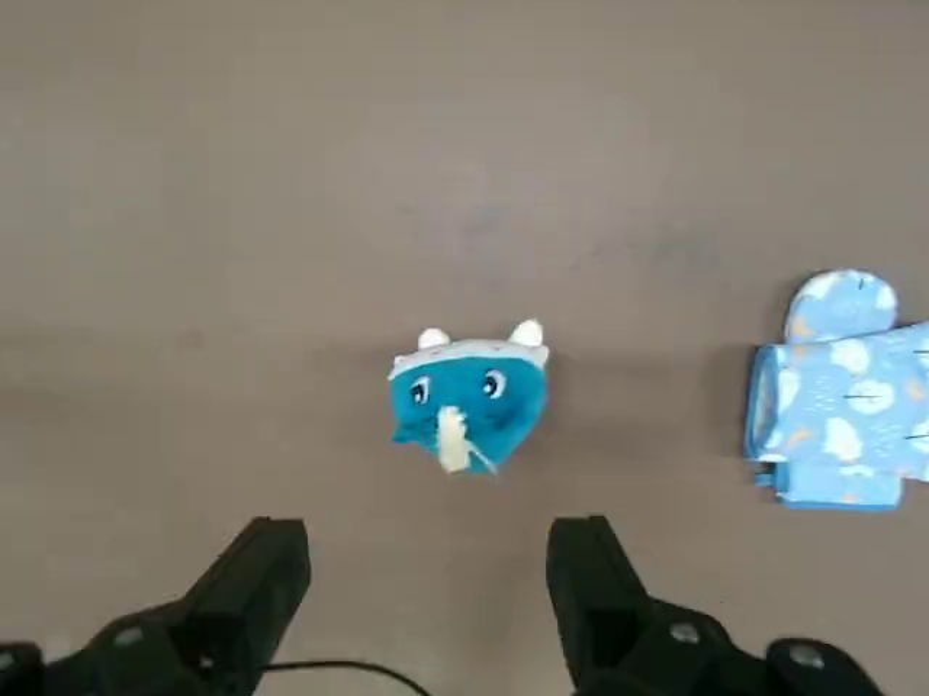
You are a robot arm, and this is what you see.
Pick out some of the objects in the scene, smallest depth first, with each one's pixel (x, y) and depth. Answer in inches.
1. blue plush toy: [471, 403]; 17.7 in
2. blue plush toy: [838, 412]; 23.6 in

